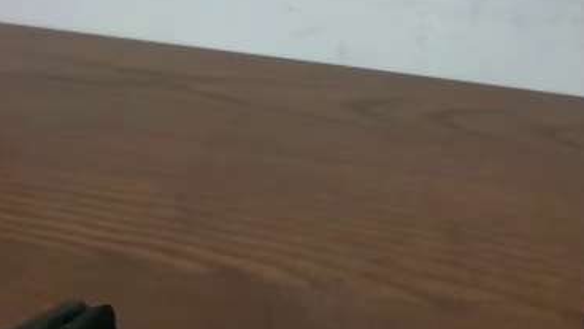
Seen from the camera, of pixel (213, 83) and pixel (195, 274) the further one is pixel (213, 83).
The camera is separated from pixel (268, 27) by 60 centimeters.
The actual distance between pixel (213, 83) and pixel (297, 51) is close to 11 centimeters.
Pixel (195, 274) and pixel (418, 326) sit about 14 centimeters from each other.
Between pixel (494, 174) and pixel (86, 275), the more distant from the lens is pixel (494, 174).
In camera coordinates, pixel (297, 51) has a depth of 61 centimeters.
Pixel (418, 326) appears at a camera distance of 30 centimeters.
